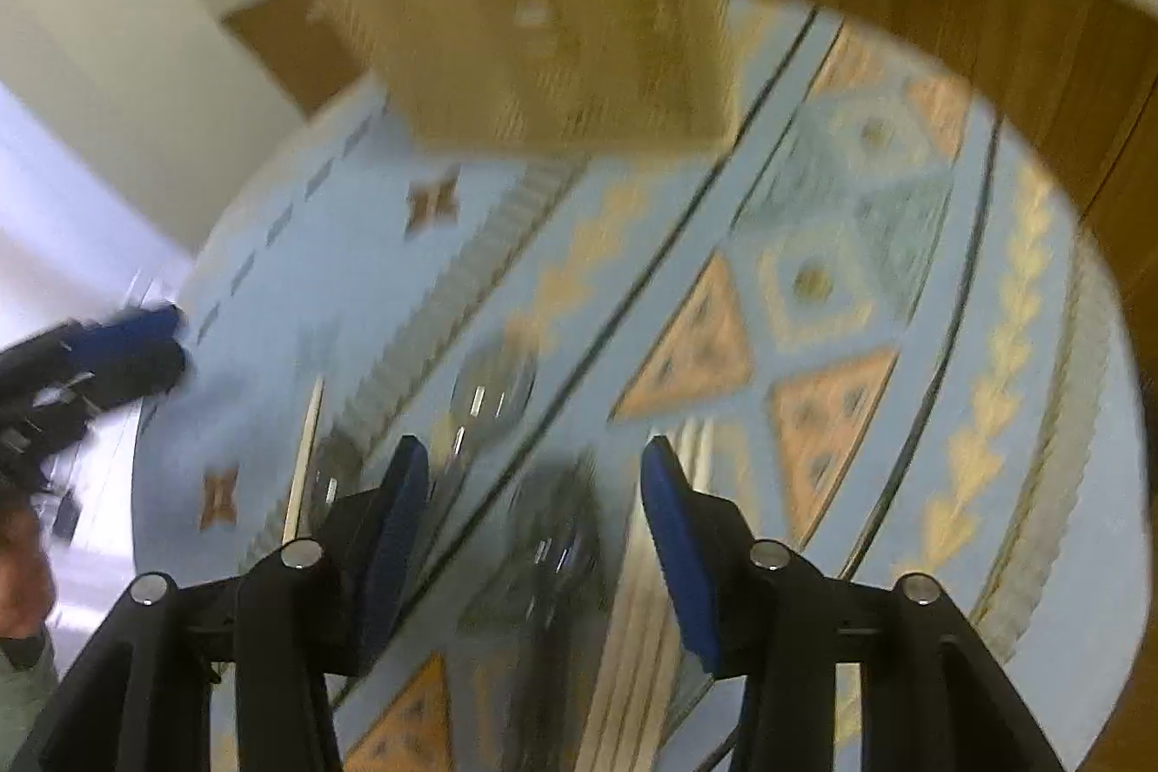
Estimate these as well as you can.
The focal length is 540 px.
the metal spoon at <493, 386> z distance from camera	9.0 in
